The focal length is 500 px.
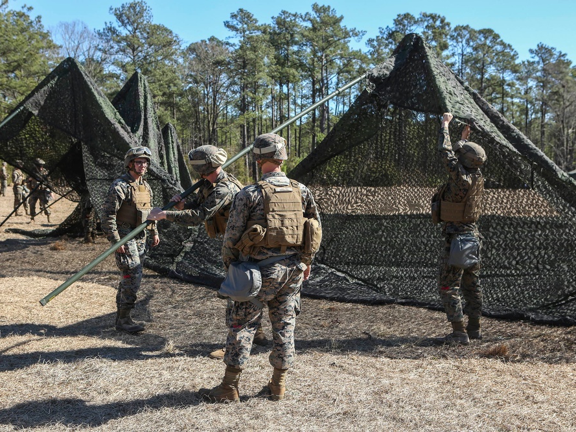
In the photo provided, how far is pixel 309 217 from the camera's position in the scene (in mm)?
3622

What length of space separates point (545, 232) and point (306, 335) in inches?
112

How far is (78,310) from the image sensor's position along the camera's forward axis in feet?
19.7

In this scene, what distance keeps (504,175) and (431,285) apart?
1.56m

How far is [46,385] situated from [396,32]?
143 feet

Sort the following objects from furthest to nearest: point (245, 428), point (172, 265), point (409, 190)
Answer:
point (172, 265)
point (409, 190)
point (245, 428)

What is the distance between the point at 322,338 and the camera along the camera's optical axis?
5.03 metres

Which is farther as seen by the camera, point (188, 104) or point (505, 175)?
point (188, 104)

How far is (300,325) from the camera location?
5.48m

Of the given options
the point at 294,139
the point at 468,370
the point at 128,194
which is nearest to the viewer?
the point at 468,370

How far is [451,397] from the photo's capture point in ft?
11.9

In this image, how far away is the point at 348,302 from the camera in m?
6.38

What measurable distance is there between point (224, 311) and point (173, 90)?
38.7 metres

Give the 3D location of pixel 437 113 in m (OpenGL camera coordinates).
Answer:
(1.67, 1.14, -5.64)

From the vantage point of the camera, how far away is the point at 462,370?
13.6ft

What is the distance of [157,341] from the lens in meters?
4.94

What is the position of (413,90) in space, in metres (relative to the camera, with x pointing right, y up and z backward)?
(1.48, 1.47, -5.95)

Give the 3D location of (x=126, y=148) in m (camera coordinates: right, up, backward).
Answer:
(-2.63, 1.09, -8.12)

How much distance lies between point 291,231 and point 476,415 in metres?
1.73

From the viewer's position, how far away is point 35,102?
831cm

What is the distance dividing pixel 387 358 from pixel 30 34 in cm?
3790

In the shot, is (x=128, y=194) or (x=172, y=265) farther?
(x=172, y=265)

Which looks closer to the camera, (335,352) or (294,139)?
(335,352)
